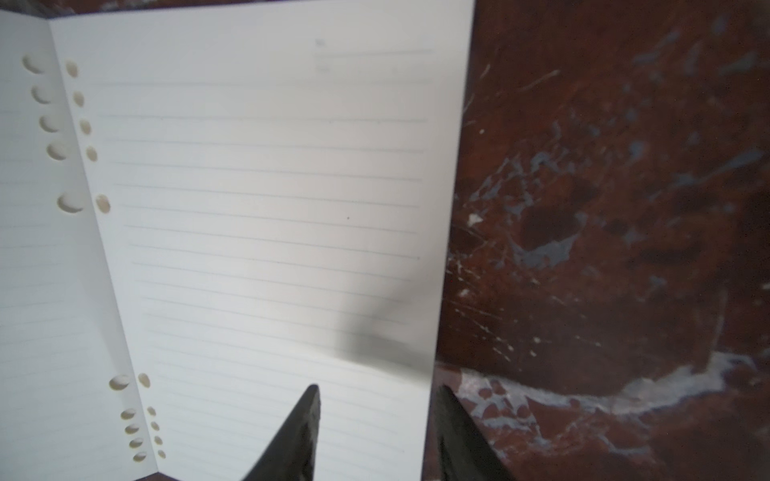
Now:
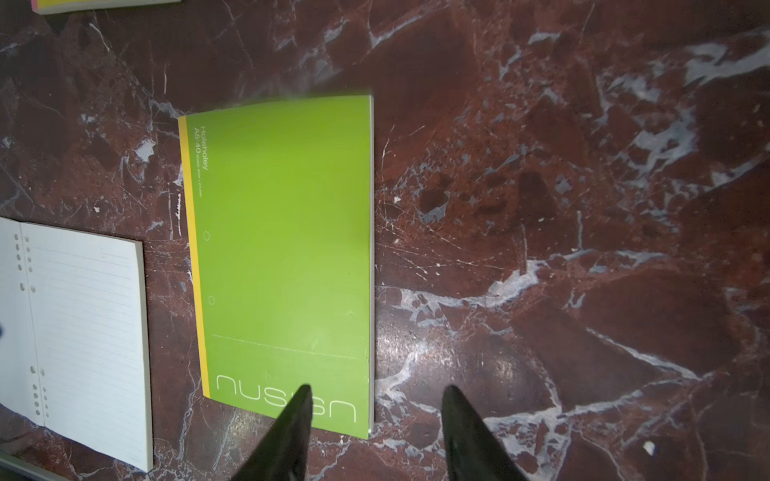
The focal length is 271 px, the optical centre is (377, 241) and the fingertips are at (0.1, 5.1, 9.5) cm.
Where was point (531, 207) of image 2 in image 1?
[753, 262]
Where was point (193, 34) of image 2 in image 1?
out of view
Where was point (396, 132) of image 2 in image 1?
[491, 82]
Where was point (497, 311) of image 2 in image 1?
[630, 422]
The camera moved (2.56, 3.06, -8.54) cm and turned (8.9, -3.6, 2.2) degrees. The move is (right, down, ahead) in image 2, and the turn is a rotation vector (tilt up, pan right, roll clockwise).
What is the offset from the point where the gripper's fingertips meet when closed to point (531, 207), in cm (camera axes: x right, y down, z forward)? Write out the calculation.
Match in image 1: (753, 262)
Lens distortion: small
Corrected for the turn = (753, 262) rotated by (-8.9, 3.6, -2.2) degrees = (818, 293)
Disparity in x = 818 − 531 = 287 px
Pixels from centre = 818 − 377 = 441 px
Depth = (focal length × move right − pixels from centre × move ahead) / disparity = (271 × 2.56 − 441 × (-8.54)) / 287 = (693.76 − (-3766.14)) / 287 = 4459.9 / 287 = 15.5 cm
Right of the camera = (x − centre x) × depth / focal length = (531 − 377) × 15.5 / 271 = 8.8 cm
Down from the camera = (y − centre y) × depth / focal length = (207 − 241) × 15.5 / 271 = -1.9 cm
From the fingertips = (right, down, depth) − fingertips = (8.8, -1.9, 15.5) − (0.1, 5.1, 9.5) = (8.7, -7.0, 6.0) cm
Would the fingertips close on that exact spot? no
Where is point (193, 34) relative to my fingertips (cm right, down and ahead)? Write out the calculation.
Match in image 1: out of view, so can't triangulate
Depth by eye ≈ 19.4 cm
Right of the camera ≈ -13.2 cm
Down from the camera ≈ -13.9 cm
From the fingertips = (right, down, depth) − fingertips = (-13.2, -13.9, 19.4) − (0.1, 5.1, 9.5) = (-13.3, -19.0, 9.9) cm
Would the fingertips close on that exact spot? no
